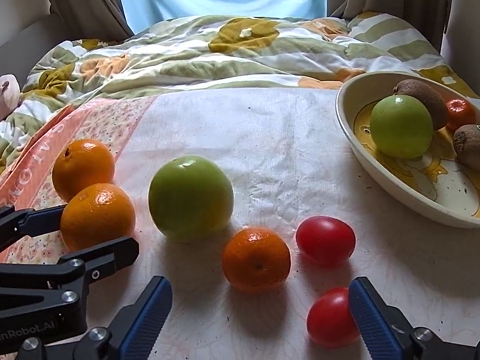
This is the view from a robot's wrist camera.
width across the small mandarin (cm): 3.6
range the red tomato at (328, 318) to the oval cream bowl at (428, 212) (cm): 9.4
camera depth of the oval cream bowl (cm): 14.2
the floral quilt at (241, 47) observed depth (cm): 71.3
